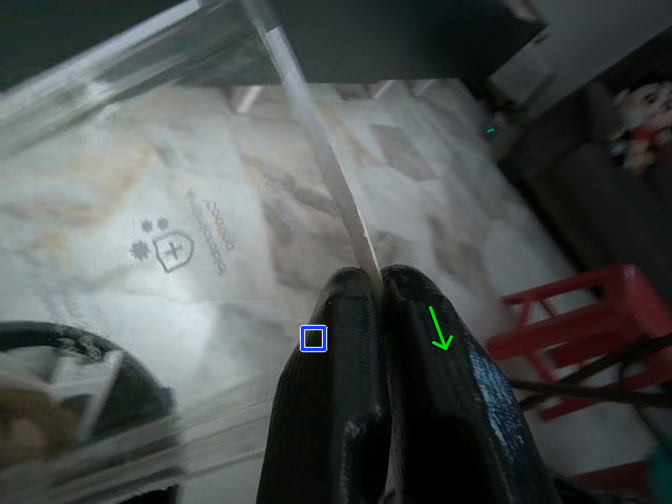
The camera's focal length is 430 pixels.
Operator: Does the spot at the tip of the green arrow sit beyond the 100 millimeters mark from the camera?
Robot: no
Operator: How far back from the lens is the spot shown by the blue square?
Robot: The camera is separated from the spot shown by the blue square by 67 millimeters.
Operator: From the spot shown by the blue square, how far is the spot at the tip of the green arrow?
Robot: Measured point to point, the spot shown by the blue square and the spot at the tip of the green arrow are 20 millimeters apart.
